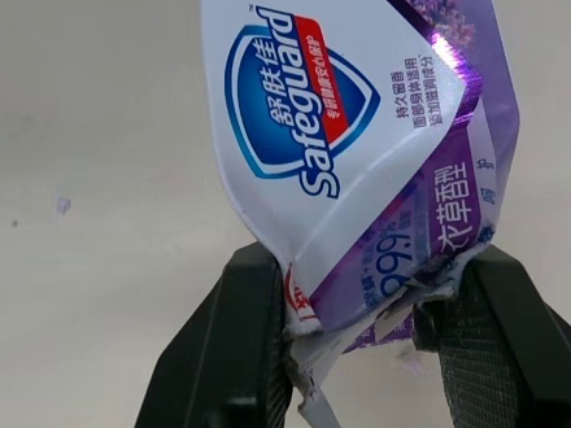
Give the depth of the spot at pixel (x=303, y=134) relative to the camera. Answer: around 8.4 cm
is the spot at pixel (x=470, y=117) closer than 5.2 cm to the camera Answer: nope
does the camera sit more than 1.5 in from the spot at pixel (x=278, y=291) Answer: yep
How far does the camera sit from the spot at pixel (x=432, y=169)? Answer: around 7.8 cm
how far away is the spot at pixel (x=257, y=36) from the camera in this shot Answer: around 9.1 cm
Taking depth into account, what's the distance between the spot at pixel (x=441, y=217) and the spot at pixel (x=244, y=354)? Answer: around 3.6 cm
